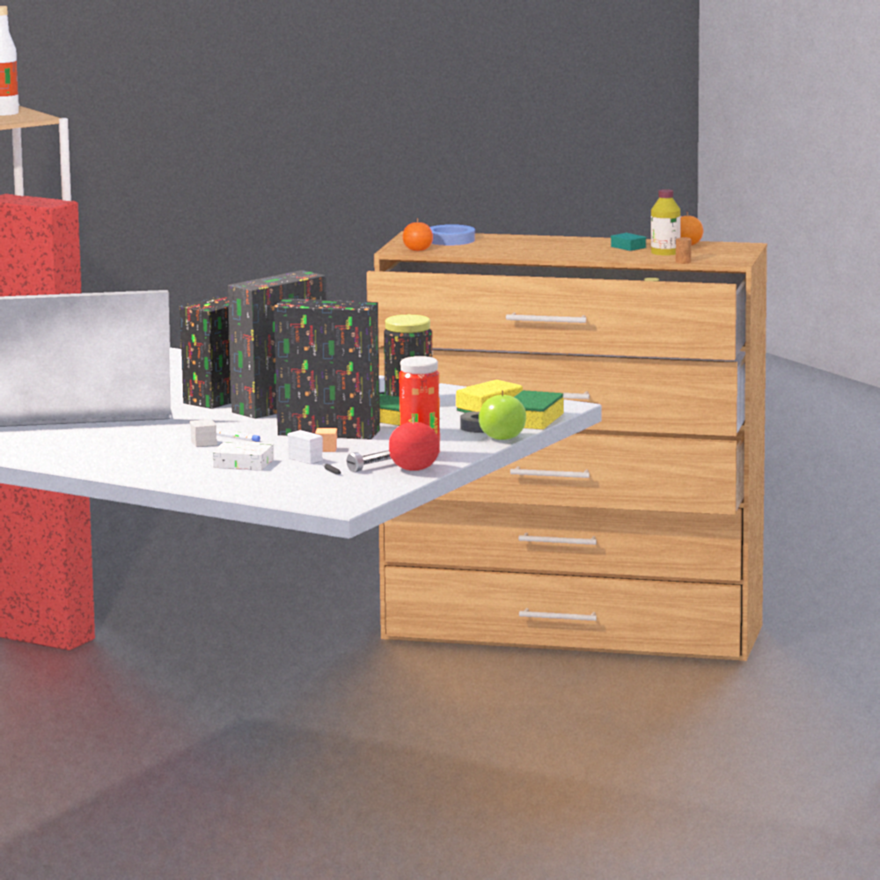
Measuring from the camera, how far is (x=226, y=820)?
6.459m

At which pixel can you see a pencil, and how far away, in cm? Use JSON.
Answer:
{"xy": [238, 435], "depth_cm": 553.4}

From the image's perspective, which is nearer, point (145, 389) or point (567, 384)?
point (145, 389)

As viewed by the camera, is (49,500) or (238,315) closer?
(238,315)

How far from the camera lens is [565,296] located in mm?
7088

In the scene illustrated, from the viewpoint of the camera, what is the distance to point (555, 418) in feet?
18.453

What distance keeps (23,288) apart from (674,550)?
1.485 m

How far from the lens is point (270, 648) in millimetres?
7454

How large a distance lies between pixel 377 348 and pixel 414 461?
0.986ft

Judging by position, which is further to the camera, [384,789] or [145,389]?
[384,789]

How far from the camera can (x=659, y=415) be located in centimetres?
714.0

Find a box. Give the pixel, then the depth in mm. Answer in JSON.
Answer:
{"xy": [327, 367], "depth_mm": 5506}

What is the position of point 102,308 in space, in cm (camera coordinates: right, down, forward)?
(-54.6, -21.3, 557.5)

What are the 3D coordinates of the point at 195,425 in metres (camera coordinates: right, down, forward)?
(-0.389, -0.023, 5.485)

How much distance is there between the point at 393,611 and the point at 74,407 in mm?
1950

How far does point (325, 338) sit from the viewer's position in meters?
5.495

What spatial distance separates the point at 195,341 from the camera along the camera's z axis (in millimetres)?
5717

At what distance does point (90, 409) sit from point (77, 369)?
74mm

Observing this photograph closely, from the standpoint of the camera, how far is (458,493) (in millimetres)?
7282
